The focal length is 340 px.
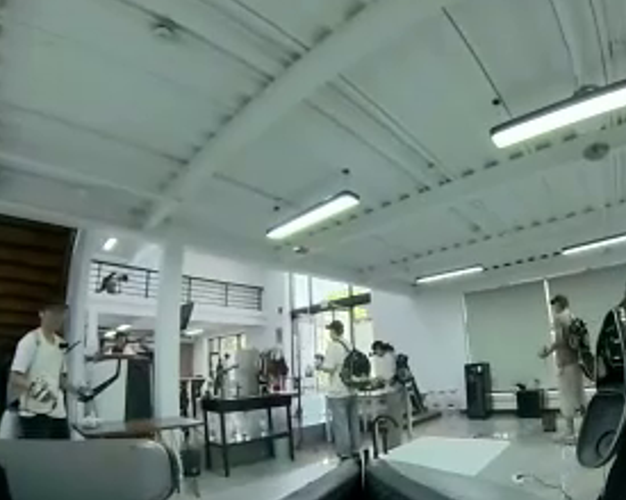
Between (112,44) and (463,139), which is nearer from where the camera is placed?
(112,44)

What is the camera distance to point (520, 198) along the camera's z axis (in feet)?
11.520

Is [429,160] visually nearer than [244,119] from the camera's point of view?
No

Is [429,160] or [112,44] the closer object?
[112,44]

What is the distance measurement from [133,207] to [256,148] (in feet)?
5.914

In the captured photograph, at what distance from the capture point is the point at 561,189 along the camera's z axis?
127.07 inches

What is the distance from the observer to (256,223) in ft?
14.025

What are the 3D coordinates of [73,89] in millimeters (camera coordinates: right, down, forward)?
(-1625, -1105, 2088)

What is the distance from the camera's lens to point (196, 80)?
7.018ft

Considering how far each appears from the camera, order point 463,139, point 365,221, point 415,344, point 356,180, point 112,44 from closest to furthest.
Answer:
point 112,44, point 463,139, point 356,180, point 365,221, point 415,344

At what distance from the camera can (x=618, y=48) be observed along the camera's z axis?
1523 mm

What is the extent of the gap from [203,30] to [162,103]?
710 mm

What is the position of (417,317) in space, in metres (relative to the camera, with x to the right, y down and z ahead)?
(1.632, 1.042, 5.148)

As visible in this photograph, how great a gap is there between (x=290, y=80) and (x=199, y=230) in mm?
2724

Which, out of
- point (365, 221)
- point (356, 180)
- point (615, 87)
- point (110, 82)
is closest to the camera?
point (615, 87)

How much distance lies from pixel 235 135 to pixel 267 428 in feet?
11.550

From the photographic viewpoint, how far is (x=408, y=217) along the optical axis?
356.1 centimetres

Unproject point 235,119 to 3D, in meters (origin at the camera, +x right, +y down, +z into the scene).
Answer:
(-0.549, -0.917, 2.393)

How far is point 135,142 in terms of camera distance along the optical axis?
106.11 inches

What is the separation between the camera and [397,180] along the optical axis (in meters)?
3.300

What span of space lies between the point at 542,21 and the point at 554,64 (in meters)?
0.375

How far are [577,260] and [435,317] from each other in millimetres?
2311

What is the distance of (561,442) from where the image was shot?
3238mm
